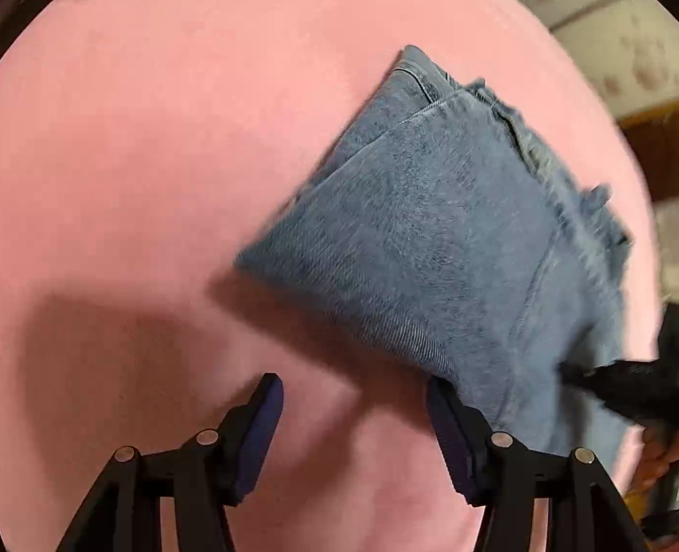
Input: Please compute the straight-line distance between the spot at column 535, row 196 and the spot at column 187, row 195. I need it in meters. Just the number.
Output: 0.235
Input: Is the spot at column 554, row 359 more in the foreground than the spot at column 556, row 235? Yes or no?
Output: Yes.
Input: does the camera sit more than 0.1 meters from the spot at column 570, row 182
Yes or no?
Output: Yes.
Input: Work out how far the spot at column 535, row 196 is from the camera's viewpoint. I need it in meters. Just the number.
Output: 0.196
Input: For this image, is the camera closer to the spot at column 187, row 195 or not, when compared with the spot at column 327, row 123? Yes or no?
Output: Yes.
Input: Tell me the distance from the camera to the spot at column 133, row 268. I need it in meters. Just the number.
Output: 0.092
